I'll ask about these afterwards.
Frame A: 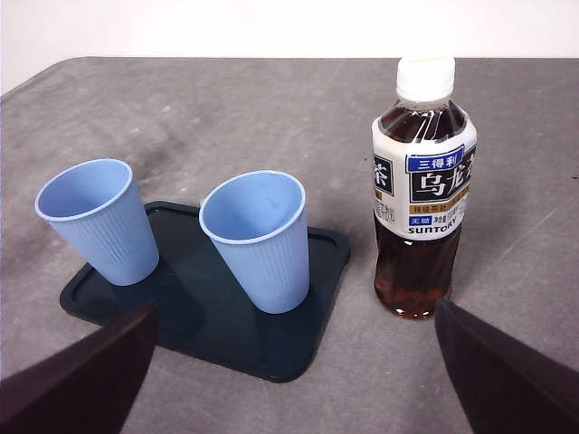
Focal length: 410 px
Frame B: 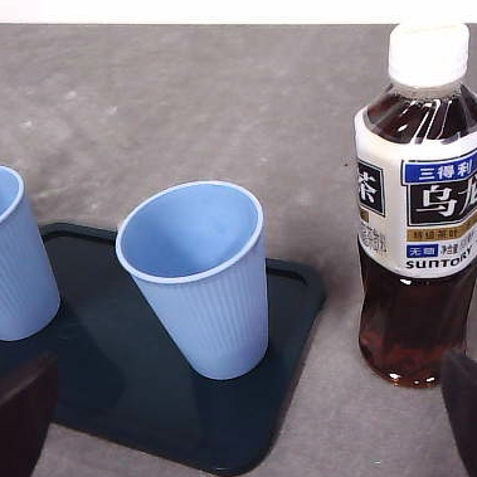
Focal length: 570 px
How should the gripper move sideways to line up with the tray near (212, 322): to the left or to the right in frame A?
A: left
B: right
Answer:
A
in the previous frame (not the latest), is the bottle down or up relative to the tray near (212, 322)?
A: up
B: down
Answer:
A
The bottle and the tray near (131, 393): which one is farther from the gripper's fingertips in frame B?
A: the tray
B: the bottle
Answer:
A
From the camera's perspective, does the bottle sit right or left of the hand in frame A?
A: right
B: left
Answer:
A
